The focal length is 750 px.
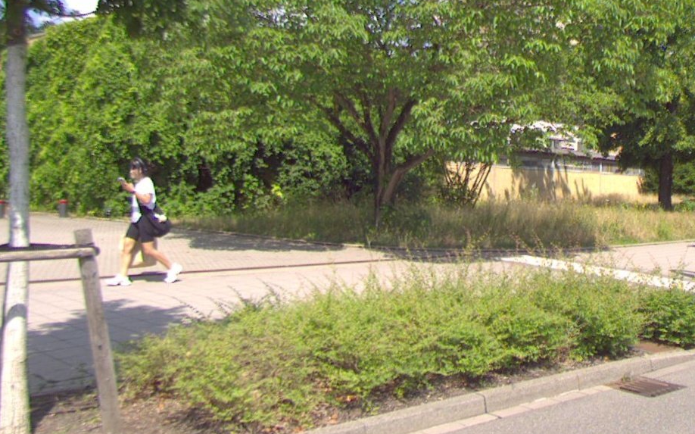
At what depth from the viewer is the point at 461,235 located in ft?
52.6

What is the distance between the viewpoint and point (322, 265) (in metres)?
12.2

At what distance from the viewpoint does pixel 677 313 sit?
6991 mm

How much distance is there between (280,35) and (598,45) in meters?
5.48

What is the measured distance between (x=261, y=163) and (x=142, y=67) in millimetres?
7816

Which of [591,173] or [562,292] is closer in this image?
[562,292]

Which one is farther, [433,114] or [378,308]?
[433,114]

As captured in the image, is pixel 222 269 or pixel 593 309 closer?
pixel 593 309

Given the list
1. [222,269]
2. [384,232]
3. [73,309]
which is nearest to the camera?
[73,309]

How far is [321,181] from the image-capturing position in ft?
75.8

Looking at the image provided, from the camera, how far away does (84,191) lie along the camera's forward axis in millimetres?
23554

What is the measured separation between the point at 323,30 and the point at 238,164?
1130 centimetres

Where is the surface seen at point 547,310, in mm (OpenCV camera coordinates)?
(1918, 866, 7003)

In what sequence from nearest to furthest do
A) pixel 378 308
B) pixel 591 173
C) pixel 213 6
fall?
1. pixel 213 6
2. pixel 378 308
3. pixel 591 173

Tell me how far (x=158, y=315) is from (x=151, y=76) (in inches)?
339

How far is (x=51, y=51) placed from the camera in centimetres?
2587

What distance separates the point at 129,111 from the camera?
70.7 feet

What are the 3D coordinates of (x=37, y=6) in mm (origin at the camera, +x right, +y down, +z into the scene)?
(-1707, -1146, 4575)

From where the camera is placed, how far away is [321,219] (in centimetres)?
1777

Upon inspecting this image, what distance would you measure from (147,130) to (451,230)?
9.20 m

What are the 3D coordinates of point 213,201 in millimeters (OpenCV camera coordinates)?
(-3735, -428, 22614)

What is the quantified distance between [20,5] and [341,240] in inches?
446

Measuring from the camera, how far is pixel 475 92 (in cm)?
1154
